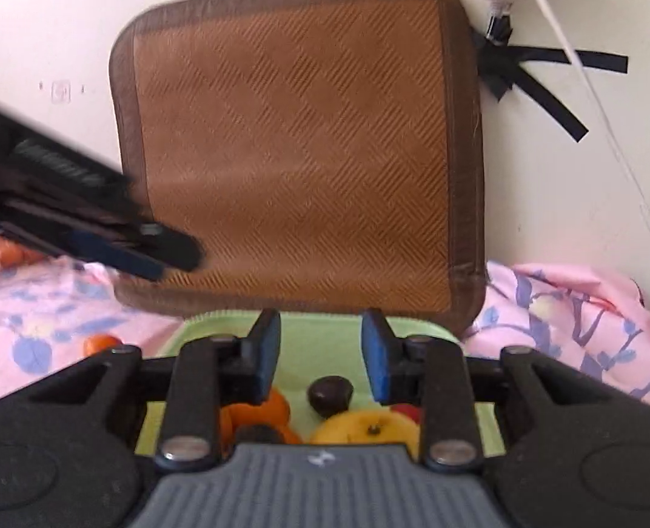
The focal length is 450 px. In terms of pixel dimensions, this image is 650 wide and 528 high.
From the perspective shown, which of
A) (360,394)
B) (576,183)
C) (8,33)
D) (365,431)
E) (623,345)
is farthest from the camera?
(8,33)

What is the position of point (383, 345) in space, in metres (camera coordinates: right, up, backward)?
(0.014, -0.020, -0.108)

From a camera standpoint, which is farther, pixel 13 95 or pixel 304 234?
pixel 13 95

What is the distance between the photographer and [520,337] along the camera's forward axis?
1.158ft

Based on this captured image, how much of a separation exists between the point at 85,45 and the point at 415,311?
0.478 m

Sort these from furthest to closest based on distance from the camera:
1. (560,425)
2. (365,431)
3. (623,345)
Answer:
(623,345) > (365,431) > (560,425)

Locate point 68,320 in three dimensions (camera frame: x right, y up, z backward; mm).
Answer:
(-236, -58, -370)

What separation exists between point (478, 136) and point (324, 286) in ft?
0.674

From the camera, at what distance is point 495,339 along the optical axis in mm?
362

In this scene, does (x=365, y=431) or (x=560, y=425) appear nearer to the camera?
(x=560, y=425)

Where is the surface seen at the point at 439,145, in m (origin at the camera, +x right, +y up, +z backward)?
(0.105, 0.106, -0.393)

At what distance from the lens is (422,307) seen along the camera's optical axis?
15.96 inches

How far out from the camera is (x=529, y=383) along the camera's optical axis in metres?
0.078

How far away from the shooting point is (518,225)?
0.430 metres

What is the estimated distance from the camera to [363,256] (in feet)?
1.451

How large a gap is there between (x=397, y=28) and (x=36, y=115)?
1.527ft

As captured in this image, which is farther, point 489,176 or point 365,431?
point 489,176

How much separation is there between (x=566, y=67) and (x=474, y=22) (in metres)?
0.103

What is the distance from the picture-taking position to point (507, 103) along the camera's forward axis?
1.283ft

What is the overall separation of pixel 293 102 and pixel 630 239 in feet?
1.267

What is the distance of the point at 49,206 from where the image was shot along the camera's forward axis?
5.73 inches

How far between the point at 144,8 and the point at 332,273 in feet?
1.175

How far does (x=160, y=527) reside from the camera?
0.044 m
